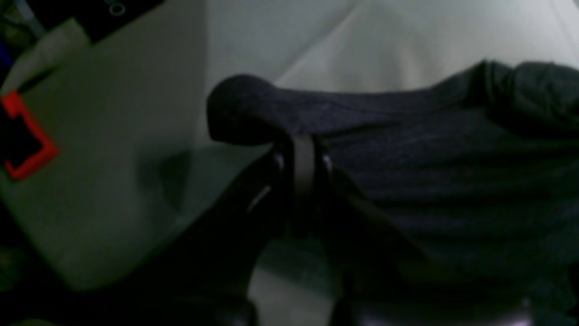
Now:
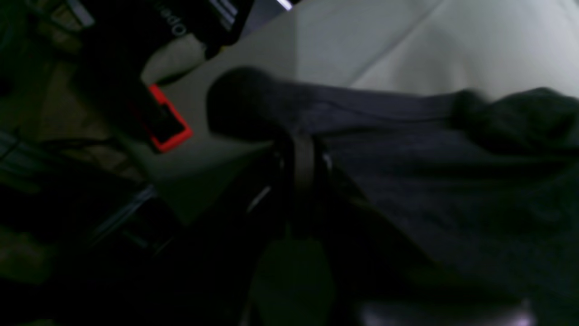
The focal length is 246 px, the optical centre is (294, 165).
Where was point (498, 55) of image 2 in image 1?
[453, 39]
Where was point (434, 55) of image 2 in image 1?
[380, 40]
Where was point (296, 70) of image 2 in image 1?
[208, 65]
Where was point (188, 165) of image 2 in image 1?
[56, 195]
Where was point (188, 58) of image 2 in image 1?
[65, 49]
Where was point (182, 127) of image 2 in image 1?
[40, 145]
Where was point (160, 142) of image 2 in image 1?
[14, 167]
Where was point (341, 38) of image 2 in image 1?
[265, 20]
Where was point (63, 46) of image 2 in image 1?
out of view
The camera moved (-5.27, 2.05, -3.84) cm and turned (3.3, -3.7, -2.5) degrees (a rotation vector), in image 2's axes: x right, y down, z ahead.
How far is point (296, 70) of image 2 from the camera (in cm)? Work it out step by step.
Same point in image 1: (208, 65)
Lens distortion: small
Without the rotation = (208, 65) rotated by (-3.3, 3.7, 2.5) degrees = (231, 80)
Shift in x = 231 − 296 = -65 px
Pixels from centre = 231 − 294 = -63 px
Depth = (focal length × move right − pixels from centre × move ahead) / shift = (246 × (-5.27) − (-63) × (-3.84)) / (-65) = (-1296.42 − 241.92) / (-65) = -1538.34 / (-65) = 23.7 cm
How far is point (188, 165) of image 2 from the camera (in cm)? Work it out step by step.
Same point in image 1: (56, 195)
Lens distortion: small
Without the rotation = (56, 195) rotated by (-3.3, 3.7, 2.5) degrees = (82, 198)
Shift in x = 82 − 188 = -106 px
Pixels from centre = 82 − 294 = -212 px
Depth = (focal length × move right − pixels from centre × move ahead) / shift = (246 × (-5.27) − (-212) × (-3.84)) / (-106) = (-1296.42 − 814.08) / (-106) = -2110.5 / (-106) = 19.9 cm
